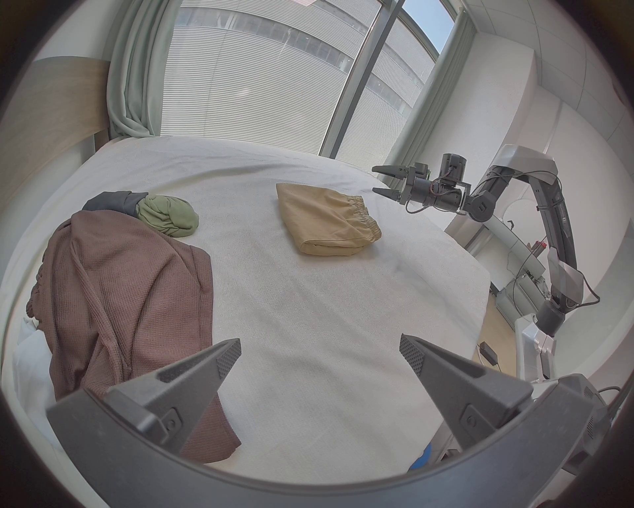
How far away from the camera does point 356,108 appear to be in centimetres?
112.9

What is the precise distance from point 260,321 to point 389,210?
30.35 inches

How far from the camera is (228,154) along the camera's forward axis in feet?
2.101

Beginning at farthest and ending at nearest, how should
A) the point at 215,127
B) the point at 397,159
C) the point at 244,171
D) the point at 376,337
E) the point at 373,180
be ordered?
the point at 397,159, the point at 373,180, the point at 215,127, the point at 244,171, the point at 376,337

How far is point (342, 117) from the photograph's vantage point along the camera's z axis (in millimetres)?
1161

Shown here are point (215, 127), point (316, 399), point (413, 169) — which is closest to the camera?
point (316, 399)

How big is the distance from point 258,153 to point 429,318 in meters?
0.993

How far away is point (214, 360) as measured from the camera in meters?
0.065

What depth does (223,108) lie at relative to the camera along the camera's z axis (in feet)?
2.668

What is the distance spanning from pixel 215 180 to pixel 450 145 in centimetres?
223.0

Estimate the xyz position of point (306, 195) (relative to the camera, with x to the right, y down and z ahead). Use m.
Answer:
(-0.029, -0.158, 0.444)

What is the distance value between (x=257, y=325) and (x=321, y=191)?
0.387 m

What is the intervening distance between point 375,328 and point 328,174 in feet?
2.702

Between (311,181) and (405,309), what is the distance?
58.5cm

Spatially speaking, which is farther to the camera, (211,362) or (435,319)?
(435,319)

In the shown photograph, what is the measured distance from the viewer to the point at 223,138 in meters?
0.948

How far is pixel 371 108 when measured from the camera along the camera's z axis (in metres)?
1.165

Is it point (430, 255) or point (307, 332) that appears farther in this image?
point (430, 255)

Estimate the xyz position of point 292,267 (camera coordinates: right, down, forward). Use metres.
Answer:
(-0.045, 0.024, 0.309)

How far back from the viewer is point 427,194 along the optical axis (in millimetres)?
318

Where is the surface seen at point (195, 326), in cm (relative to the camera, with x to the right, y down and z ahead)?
(-14.9, 8.8, 17.3)

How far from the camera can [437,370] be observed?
0.052m

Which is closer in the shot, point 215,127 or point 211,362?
point 211,362
